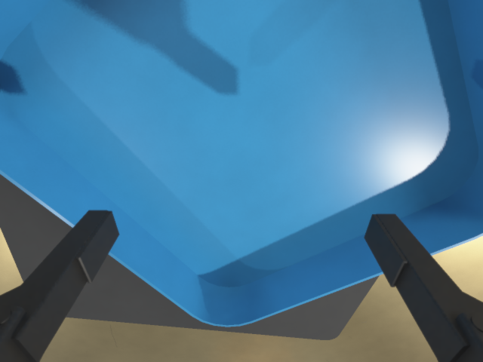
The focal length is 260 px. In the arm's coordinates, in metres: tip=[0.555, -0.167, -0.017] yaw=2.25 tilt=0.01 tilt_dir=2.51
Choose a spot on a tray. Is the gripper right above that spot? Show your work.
Tray: pixel (247, 136)
Spot straight below the gripper: (241, 151)
Offset right in the image ≈ 0.003 m
Offset up in the image ≈ 0.010 m
Image right, in the arm's axes = (cos(yaw), sin(yaw)) = (cos(2.25), sin(2.25)) = (-0.628, 0.778)
Image up, in the arm's axes = (-sin(yaw), cos(yaw)) = (-0.778, -0.628)
Move = offset right × image right + offset up × image up = 0.003 × (-0.628, 0.778) + 0.010 × (-0.778, -0.628) = (-0.010, -0.004) m
Goal = tip + move = (0.555, -0.167) + (-0.010, -0.004) = (0.545, -0.171) m
Length of the move = √((-0.010)² + (-0.004)²) = 0.011 m
Lined up (within 0.02 m)? 0.011 < 0.02, so yes
